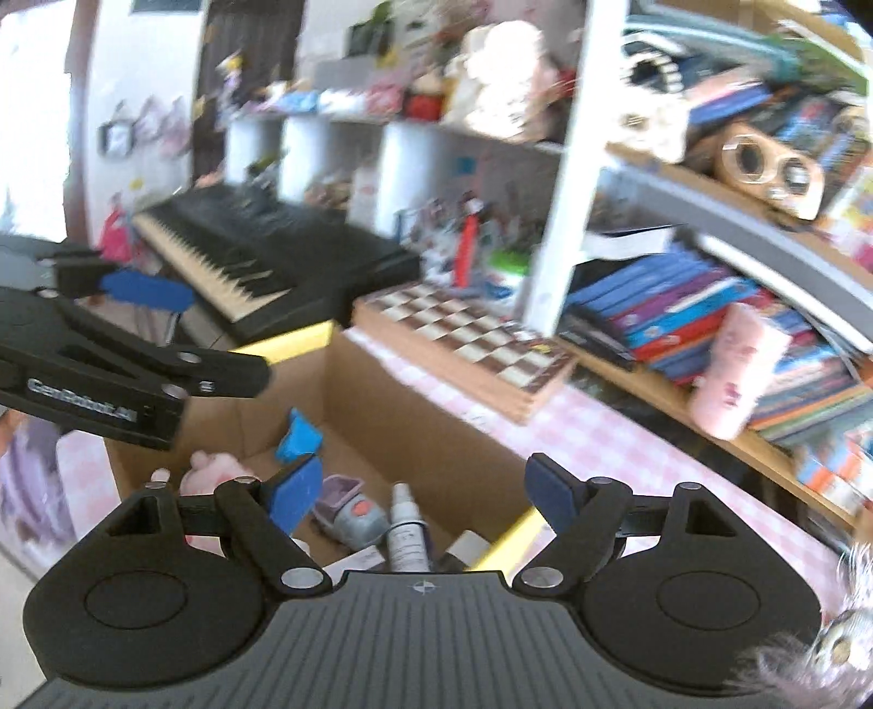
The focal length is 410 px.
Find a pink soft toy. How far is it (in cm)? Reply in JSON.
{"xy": [211, 474], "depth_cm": 24.9}
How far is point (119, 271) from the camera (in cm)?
16.4
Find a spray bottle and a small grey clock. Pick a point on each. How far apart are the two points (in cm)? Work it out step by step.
Spray bottle: pixel (406, 525), depth: about 28.1 cm
Small grey clock: pixel (352, 512), depth: about 27.4 cm
Gap in the image plane: about 4.0 cm
Depth gap = 28.1 - 27.4 = 0.7 cm
Distance = sqrt(gap in the image plane^2 + depth gap^2) = sqrt(4.0^2 + 0.7^2) = 4.1 cm
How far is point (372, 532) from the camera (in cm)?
27.3
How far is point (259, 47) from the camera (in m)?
1.255
